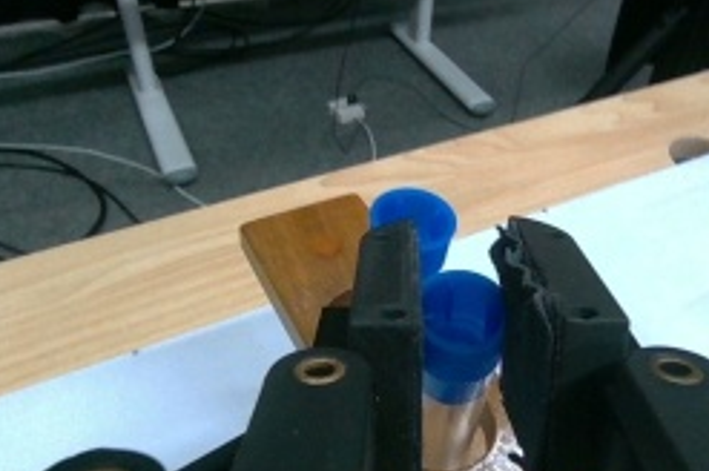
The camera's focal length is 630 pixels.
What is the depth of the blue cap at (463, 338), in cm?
9.3
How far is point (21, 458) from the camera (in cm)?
20.6
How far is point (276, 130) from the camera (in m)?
1.465
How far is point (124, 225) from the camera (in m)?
1.203
